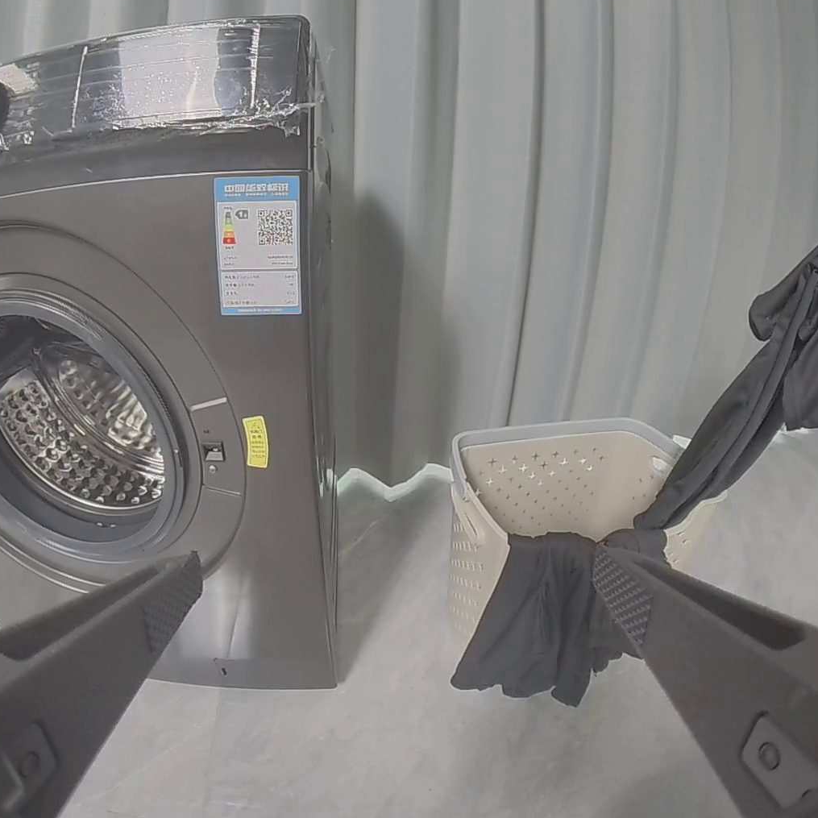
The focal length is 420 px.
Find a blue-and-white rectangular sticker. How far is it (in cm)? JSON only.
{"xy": [252, 208], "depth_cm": 30.7}
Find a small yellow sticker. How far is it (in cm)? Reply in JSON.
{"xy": [257, 449], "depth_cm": 37.6}
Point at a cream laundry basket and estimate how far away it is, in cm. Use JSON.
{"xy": [585, 479], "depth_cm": 71.8}
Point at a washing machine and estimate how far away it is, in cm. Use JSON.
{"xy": [85, 384], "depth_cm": 61.9}
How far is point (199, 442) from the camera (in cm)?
37.9
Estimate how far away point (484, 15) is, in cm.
74.6
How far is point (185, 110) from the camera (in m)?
0.269
